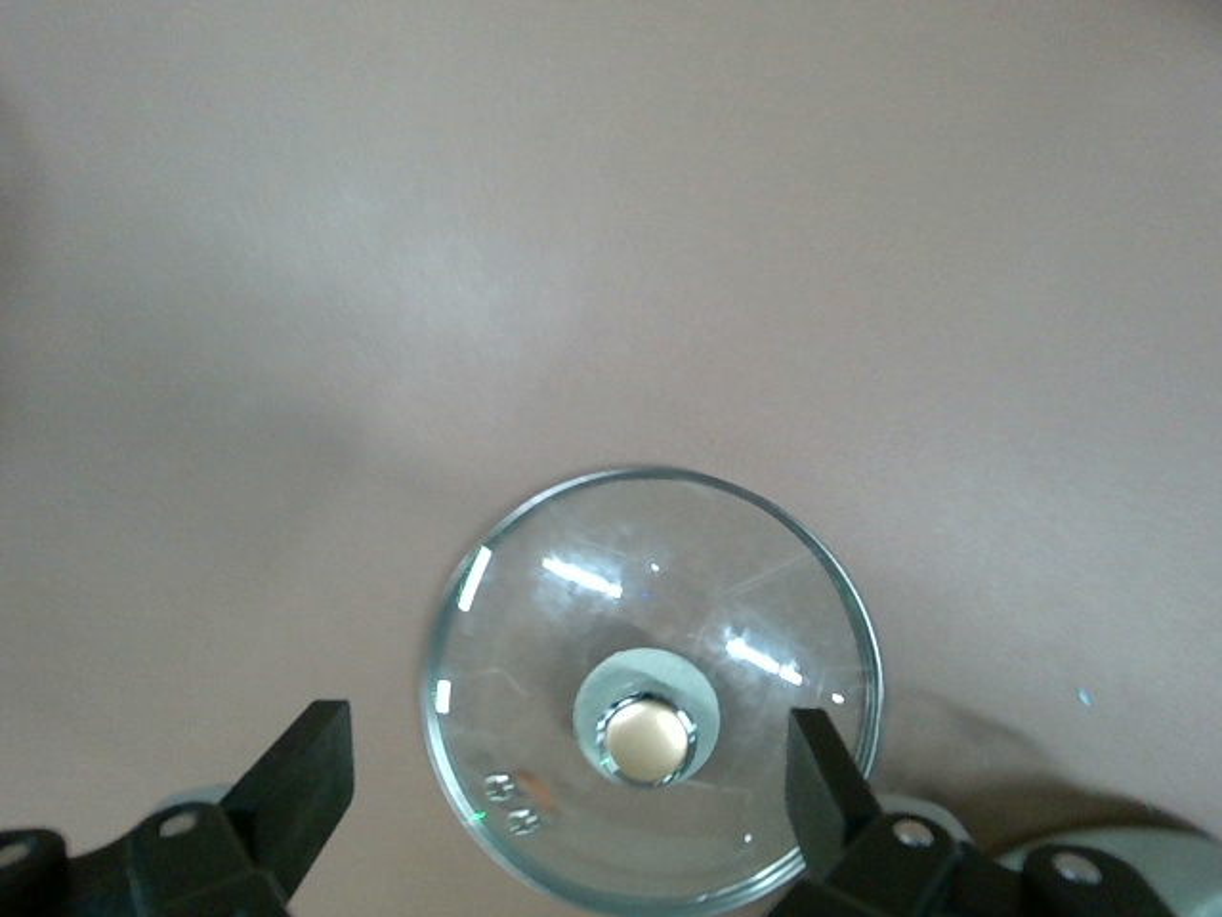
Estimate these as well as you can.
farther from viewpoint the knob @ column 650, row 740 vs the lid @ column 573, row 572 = The lid
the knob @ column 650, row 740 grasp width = 4.0 cm
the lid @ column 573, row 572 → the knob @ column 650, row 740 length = 10.0 cm
